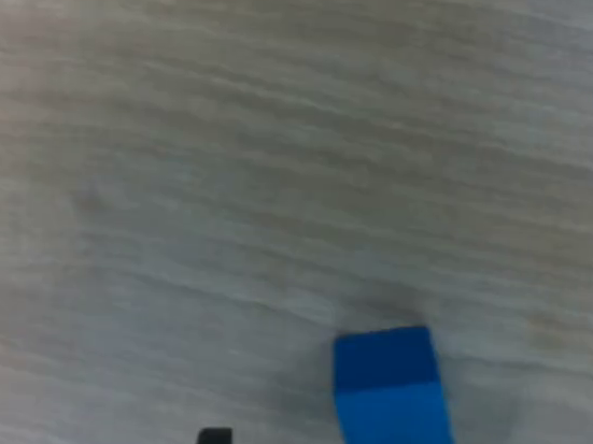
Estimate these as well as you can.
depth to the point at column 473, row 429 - 0.18 m.
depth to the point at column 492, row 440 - 0.18 m.
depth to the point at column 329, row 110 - 0.15 m.
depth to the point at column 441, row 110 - 0.15 m.
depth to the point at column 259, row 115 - 0.16 m.
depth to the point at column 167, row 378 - 0.18 m.
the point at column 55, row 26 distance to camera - 0.15 m.
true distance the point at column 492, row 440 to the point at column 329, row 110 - 0.10 m.
